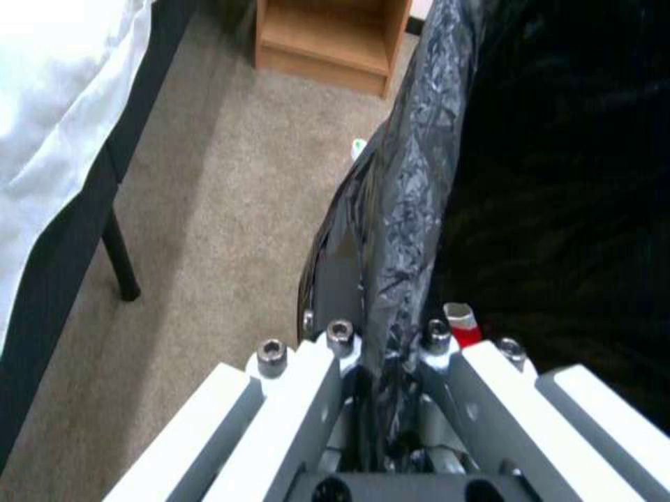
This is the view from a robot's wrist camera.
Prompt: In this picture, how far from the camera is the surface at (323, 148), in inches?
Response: 33.8

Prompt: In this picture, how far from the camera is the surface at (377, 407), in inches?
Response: 3.5

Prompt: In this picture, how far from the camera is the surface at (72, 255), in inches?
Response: 12.4

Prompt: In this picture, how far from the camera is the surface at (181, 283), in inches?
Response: 23.3

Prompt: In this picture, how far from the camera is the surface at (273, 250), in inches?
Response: 26.4

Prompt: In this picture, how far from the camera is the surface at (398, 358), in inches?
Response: 3.5

